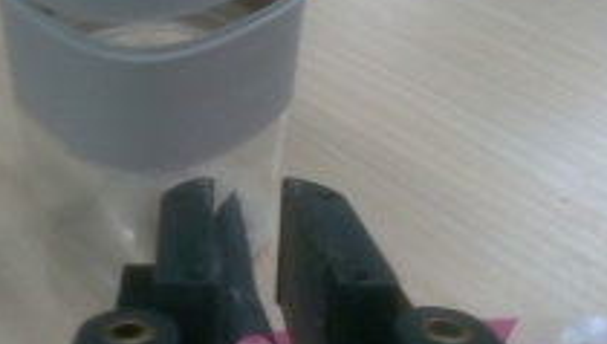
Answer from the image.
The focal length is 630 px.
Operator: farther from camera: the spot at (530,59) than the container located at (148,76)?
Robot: Yep
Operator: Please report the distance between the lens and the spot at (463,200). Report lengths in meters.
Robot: Around 0.275 m
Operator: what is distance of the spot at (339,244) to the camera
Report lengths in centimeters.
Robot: Around 8.5 cm
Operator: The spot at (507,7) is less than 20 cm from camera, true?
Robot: Nope
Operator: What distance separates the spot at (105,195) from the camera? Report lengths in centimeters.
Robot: Around 17.5 cm
